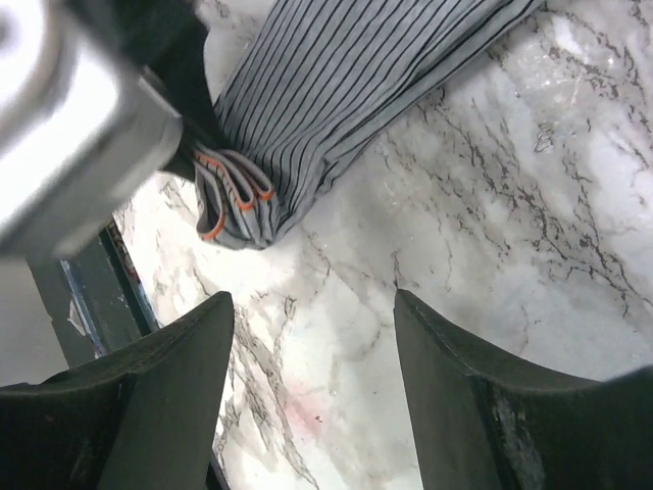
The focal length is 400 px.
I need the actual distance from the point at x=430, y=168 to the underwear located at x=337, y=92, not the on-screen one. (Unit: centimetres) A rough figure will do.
5 cm
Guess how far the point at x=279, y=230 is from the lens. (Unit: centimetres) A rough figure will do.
22 cm
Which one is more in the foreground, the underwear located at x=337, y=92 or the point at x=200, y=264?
The underwear located at x=337, y=92
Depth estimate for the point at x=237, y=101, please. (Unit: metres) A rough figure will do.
0.20 m
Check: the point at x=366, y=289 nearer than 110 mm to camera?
Nope
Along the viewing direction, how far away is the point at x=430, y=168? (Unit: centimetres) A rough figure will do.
18 cm
